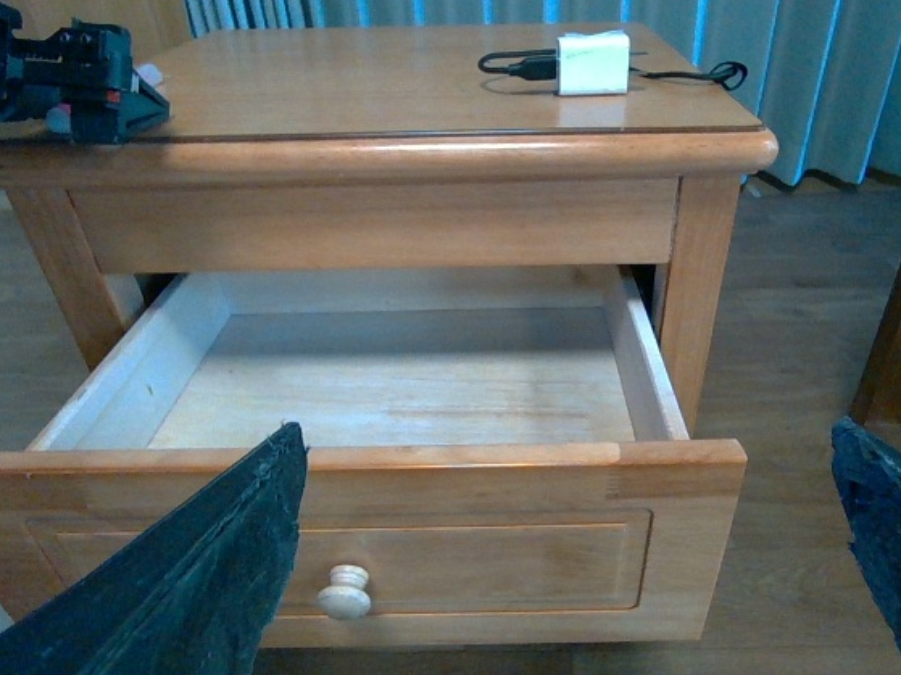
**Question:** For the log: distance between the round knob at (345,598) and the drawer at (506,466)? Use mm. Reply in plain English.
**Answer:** The real-world distance between the round knob at (345,598) and the drawer at (506,466) is approximately 100 millimetres.

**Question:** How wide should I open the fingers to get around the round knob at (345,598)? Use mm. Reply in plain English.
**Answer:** The span of the round knob at (345,598) from edge to edge is 21 millimetres.

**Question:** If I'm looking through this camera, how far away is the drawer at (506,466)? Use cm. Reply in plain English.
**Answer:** The distance between the lens and the drawer at (506,466) is 27.5 centimetres.

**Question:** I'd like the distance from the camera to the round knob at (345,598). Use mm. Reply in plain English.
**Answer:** Along the camera's viewing axis, the round knob at (345,598) is 292 millimetres out.

